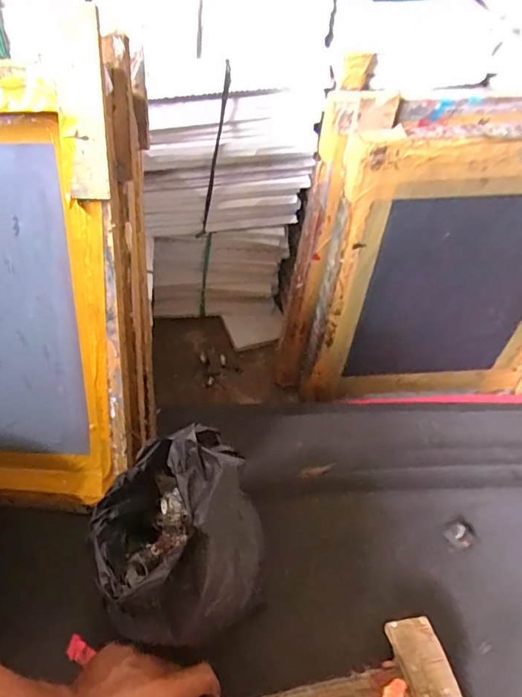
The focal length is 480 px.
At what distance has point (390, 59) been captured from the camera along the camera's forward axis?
0.60 metres

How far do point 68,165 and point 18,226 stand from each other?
10.6 cm

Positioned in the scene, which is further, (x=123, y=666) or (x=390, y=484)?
(x=390, y=484)

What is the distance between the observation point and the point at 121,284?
0.45 metres

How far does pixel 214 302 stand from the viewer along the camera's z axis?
0.92 meters

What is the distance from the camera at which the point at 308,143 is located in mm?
726

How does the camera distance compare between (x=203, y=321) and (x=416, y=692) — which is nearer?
(x=416, y=692)

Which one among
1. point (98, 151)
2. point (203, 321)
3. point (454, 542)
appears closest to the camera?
point (98, 151)

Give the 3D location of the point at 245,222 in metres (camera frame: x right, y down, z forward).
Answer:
(-0.033, -0.205, 0.793)

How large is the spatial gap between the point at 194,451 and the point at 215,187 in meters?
0.47

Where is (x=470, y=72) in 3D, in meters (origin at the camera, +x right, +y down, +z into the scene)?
(0.226, -0.312, 0.604)

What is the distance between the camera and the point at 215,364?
876 millimetres

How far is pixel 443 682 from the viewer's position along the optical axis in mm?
465

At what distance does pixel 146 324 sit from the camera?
0.56 metres

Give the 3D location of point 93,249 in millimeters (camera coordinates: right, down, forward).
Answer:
(-151, -88, 409)

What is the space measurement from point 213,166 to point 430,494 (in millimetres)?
524

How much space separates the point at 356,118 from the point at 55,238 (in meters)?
0.36

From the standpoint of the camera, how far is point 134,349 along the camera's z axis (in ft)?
1.67

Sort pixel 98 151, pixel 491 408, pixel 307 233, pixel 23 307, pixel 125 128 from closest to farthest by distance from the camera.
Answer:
pixel 98 151 → pixel 125 128 → pixel 23 307 → pixel 307 233 → pixel 491 408

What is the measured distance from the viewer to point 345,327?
0.74 m

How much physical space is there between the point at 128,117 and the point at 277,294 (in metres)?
0.54

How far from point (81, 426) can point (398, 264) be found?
1.499 feet

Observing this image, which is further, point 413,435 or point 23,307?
point 413,435
